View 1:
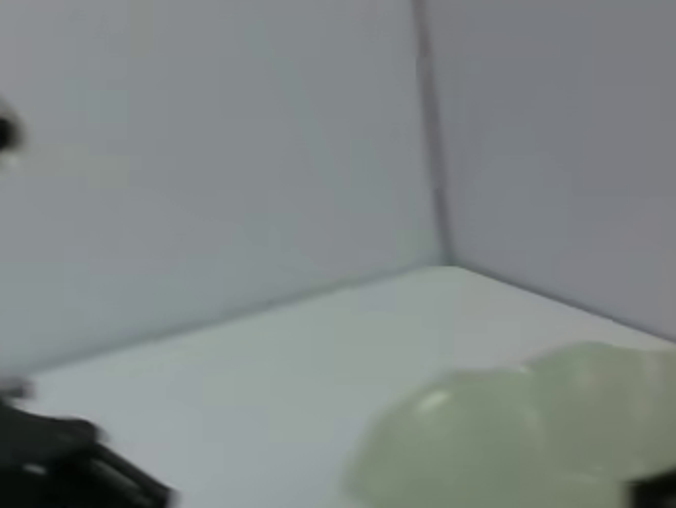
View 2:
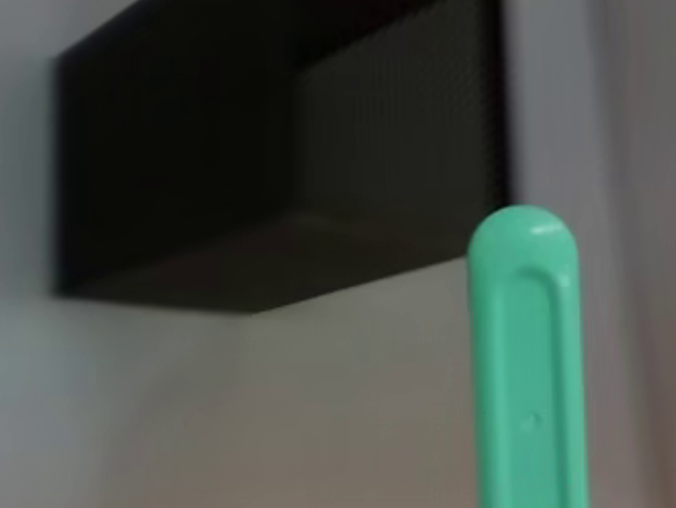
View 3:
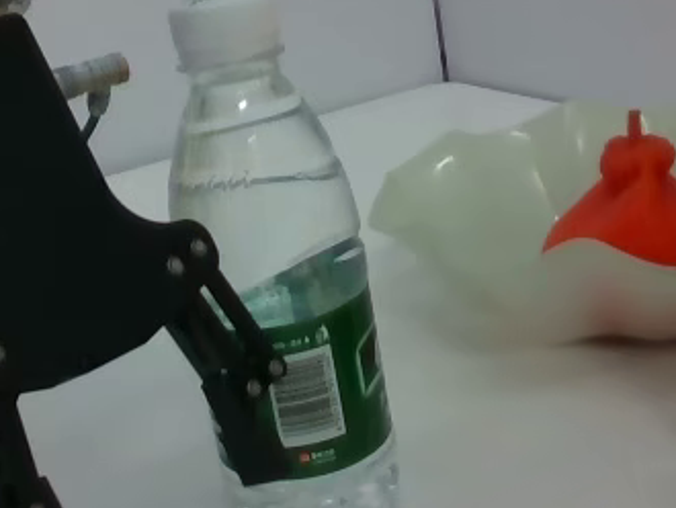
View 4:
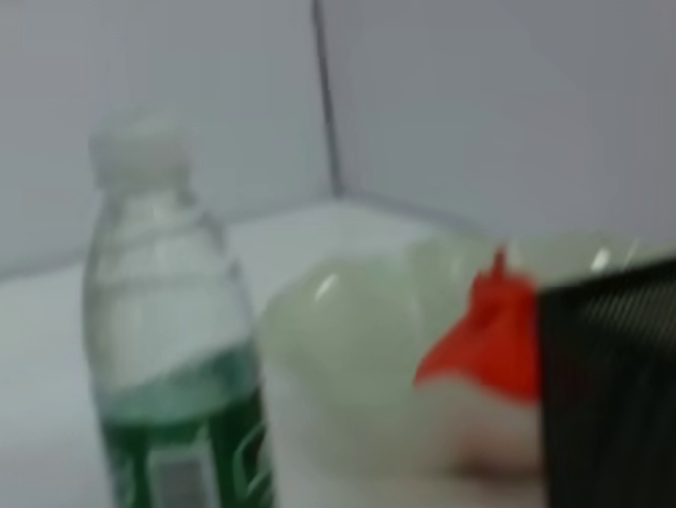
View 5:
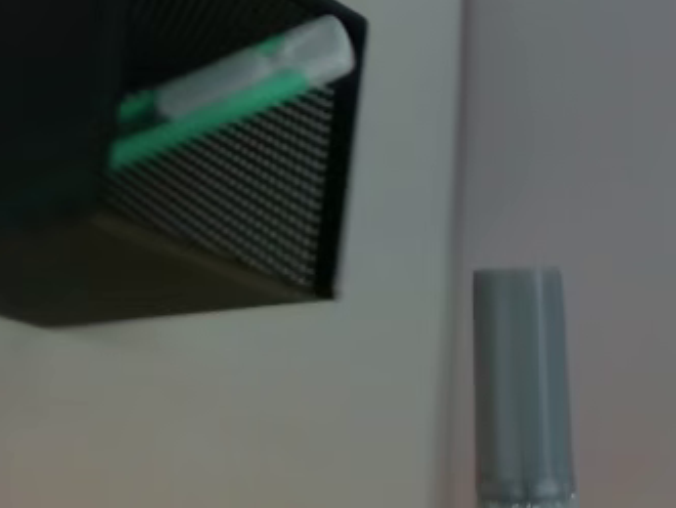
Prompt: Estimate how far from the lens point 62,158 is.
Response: Roughly 24.6 centimetres from the viewpoint.

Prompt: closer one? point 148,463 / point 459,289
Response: Going with point 148,463.

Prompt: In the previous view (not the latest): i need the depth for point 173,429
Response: 40.6 centimetres.

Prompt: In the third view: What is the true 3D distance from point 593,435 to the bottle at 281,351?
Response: I get 13.0 centimetres.

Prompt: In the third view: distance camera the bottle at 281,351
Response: About 37.8 centimetres from the camera.

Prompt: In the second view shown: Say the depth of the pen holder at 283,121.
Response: About 26.8 centimetres.

